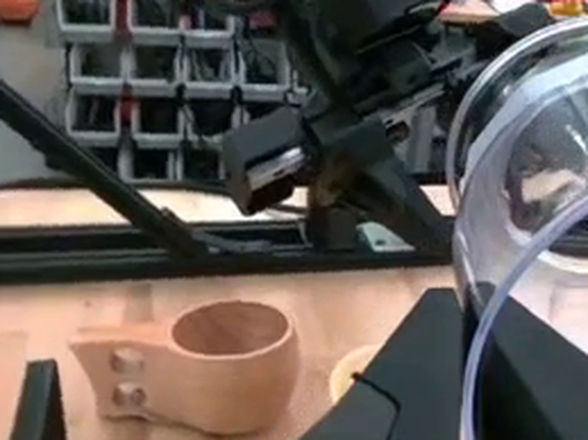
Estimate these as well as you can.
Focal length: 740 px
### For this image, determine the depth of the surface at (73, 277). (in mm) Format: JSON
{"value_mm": 680}

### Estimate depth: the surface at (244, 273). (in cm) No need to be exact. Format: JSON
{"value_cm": 70}

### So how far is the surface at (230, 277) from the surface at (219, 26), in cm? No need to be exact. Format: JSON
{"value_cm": 162}

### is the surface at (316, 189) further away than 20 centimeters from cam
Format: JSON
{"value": true}

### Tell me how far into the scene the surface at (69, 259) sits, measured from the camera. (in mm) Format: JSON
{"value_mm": 683}

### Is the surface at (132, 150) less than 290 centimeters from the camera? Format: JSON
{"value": true}

